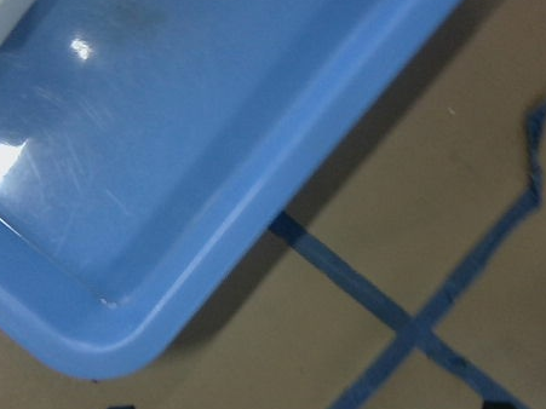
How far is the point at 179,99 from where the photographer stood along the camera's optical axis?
243 millimetres

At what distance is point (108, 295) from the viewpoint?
0.818ft

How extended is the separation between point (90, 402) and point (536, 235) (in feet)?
0.689

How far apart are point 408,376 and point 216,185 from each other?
0.388ft

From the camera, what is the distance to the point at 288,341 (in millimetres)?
247

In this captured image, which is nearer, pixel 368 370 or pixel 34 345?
pixel 34 345

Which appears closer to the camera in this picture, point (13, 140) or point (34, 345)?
point (34, 345)

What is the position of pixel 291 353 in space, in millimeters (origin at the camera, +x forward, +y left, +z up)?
(248, -8, -66)

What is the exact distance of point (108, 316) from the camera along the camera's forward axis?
24.0cm

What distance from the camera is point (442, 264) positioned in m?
0.242

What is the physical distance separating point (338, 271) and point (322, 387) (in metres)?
0.052

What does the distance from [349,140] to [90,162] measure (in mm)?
113

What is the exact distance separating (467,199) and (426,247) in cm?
2.7

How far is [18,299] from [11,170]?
60mm

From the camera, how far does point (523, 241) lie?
0.239 m

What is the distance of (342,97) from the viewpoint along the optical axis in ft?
0.691

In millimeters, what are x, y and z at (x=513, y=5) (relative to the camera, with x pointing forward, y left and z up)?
(233, -99, 82)

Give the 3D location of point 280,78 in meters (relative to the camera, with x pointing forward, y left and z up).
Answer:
(0.240, -0.003, 0.054)

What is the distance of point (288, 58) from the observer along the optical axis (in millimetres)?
239

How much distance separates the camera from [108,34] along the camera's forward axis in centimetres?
24.2
